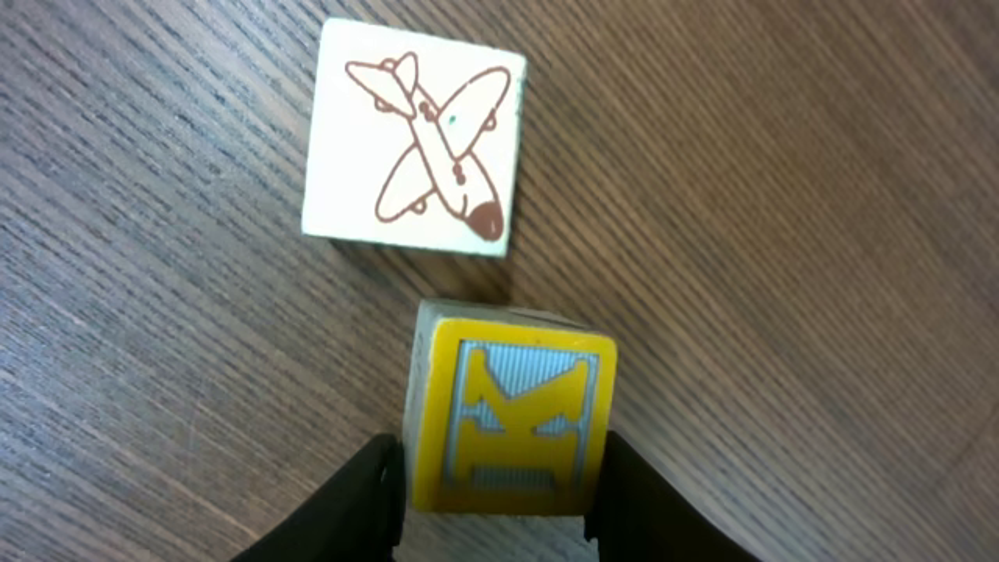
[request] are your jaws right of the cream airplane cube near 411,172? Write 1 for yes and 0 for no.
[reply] 1
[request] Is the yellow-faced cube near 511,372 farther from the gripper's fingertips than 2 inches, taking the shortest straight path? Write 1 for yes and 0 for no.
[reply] 0
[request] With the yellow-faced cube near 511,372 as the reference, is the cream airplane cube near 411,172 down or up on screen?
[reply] Up.
